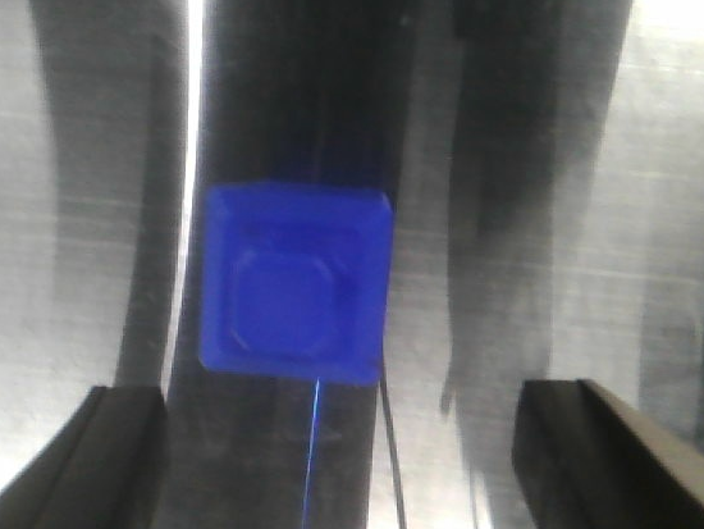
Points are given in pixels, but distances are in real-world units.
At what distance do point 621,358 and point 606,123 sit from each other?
0.080 metres

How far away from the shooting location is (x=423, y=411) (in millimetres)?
228

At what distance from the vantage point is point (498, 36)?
20.9 centimetres

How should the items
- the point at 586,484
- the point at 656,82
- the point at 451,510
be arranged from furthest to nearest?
the point at 451,510, the point at 656,82, the point at 586,484

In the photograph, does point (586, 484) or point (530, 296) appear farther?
point (530, 296)

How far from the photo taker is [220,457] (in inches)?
9.20

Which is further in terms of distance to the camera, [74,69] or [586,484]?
[74,69]

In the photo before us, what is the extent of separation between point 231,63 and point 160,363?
4.30 inches

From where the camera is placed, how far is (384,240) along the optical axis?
0.494 feet

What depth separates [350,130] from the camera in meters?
0.215

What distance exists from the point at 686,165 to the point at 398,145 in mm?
94

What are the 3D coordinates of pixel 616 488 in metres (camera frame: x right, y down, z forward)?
(0.036, 0.030, 0.088)

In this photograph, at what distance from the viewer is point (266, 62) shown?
214 millimetres

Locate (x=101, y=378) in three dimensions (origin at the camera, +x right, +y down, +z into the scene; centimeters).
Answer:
(-9.2, 4.2, 23.2)

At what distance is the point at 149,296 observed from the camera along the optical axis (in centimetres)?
22.7

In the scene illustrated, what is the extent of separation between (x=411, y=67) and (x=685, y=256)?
0.111 metres

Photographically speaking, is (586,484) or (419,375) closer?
(586,484)

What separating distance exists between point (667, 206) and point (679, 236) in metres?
0.011

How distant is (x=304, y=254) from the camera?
0.148 metres

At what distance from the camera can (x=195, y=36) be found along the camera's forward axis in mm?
214

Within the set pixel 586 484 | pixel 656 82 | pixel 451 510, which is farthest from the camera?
pixel 451 510

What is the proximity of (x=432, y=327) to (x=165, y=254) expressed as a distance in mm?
98

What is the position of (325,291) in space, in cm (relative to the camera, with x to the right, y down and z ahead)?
(-0.6, 0.6, 15.0)
